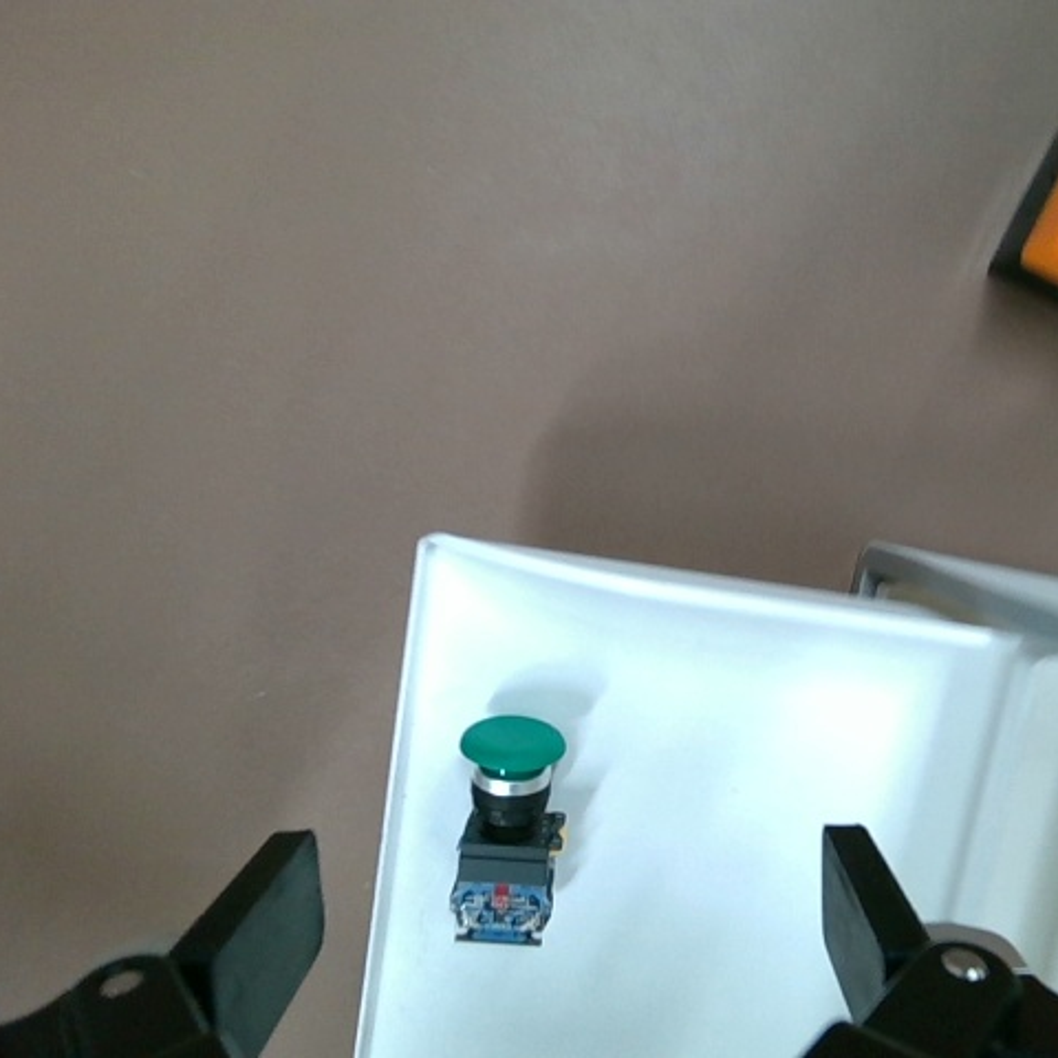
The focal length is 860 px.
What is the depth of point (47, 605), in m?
0.39
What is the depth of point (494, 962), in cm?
33.6
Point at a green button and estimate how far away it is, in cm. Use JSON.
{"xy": [512, 748], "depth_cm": 29.9}
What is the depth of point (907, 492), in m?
0.40
